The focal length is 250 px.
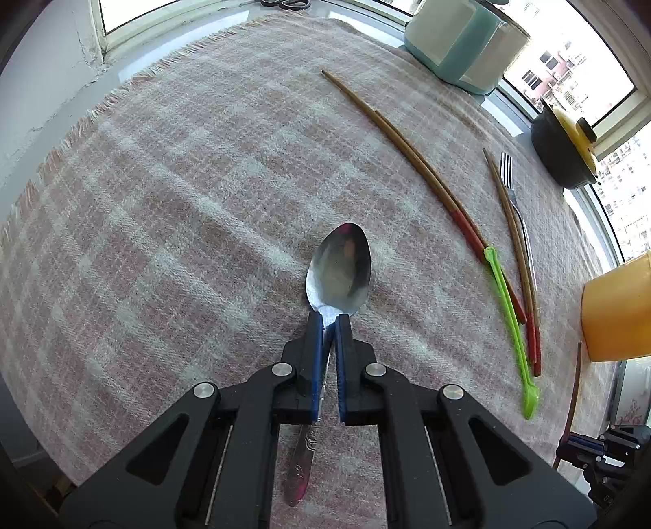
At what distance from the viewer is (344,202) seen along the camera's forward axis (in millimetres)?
153

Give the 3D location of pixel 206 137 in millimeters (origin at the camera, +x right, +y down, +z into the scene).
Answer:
(-83, -83, 145)

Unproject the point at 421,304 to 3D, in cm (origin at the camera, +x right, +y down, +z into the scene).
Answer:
(5.8, 2.9, 14.5)

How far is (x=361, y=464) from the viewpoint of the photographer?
106 mm

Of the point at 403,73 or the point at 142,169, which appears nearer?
the point at 142,169

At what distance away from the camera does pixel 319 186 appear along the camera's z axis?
15.2 cm

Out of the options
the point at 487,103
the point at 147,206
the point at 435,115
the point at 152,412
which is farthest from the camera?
the point at 487,103

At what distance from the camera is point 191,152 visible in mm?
138

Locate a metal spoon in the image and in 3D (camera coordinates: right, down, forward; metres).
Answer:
(339,268), at (0.007, 0.006, 0.134)

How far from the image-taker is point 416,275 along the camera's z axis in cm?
15.0

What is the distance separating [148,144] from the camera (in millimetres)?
133

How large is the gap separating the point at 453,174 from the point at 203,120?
20.7 cm

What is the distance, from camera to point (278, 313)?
12.4 centimetres

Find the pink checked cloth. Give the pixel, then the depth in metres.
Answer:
[183, 203], 0.128 metres

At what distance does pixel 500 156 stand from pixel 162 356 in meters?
0.36

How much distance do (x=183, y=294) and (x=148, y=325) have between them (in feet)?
0.09

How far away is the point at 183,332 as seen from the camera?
0.358 ft

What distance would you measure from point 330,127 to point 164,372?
0.629ft

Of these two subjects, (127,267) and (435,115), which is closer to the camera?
(127,267)
